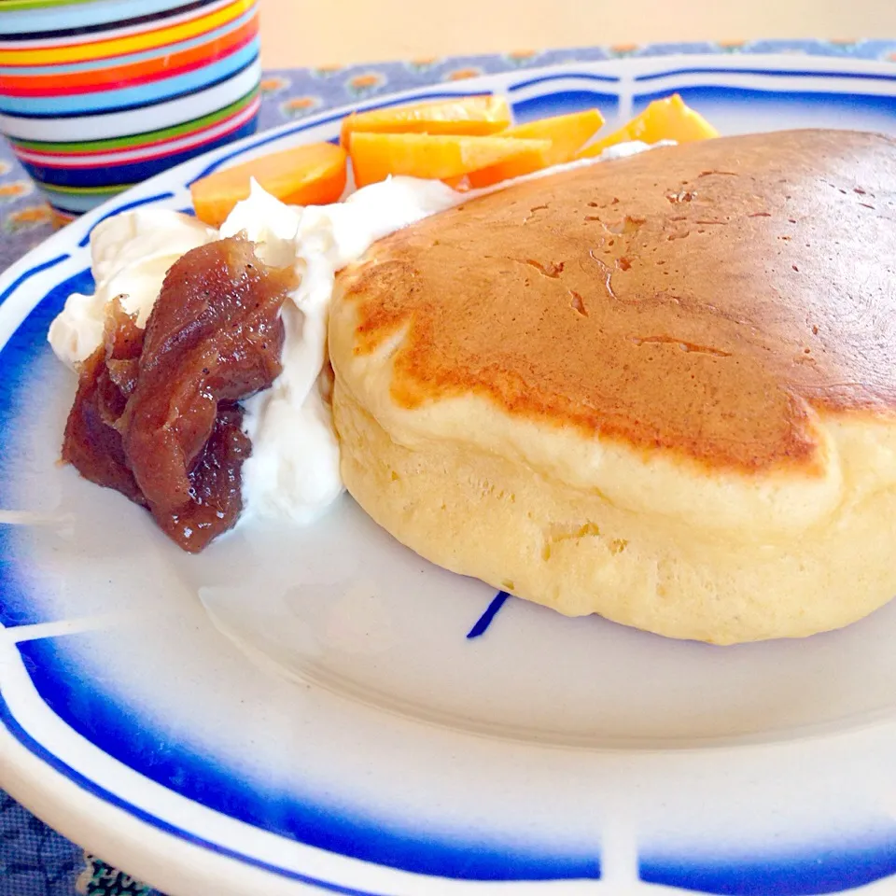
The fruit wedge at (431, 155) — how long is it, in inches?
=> 1.8
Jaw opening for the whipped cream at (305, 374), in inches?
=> 2.7
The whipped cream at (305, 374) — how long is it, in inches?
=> 5.3
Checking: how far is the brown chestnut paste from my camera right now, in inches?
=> 11.0
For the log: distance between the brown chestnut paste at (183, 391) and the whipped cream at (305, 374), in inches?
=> 1.0
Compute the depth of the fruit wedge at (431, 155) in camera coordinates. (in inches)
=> 13.0
